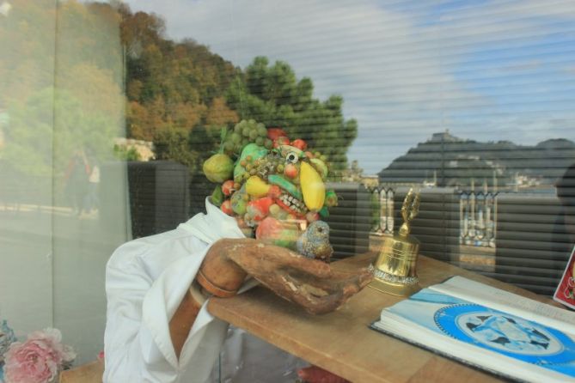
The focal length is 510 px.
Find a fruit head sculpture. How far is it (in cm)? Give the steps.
Location: (273, 187)
Endpoints: (222, 130), (332, 251)
Span in the image = √((332 − 222)² + (251 − 130)²) = 164 px
True span ≈ 28.7 cm
Depth = focal length × true span / span in the image = 510 × 28.7 / 164 = 89.2 cm
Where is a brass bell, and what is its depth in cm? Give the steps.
Location: (399, 256)
Endpoints: (391, 294), (412, 190)
Span in the image = √((412 − 391)² + (294 − 190)²) = 106 px
True span ≈ 18.6 cm
Depth = focal length × true span / span in the image = 510 × 18.6 / 106 = 89.5 cm
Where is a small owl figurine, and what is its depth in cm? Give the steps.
Location: (315, 241)
Endpoints: (315, 258), (316, 221)
Span in the image = √((316 − 315)² + (258 − 221)²) = 37 px
True span ≈ 6.0 cm
Depth = focal length × true span / span in the image = 510 × 6.0 / 37 = 82.7 cm
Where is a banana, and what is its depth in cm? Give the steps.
Location: (312, 187)
Endpoints: (305, 162), (318, 209)
Span in the image = √((318 − 305)² + (209 − 162)²) = 49 px
True span ≈ 8.6 cm
Depth = focal length × true span / span in the image = 510 × 8.6 / 49 = 89.5 cm
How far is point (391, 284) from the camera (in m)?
0.88
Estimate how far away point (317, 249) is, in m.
0.80
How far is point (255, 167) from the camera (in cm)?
89.7
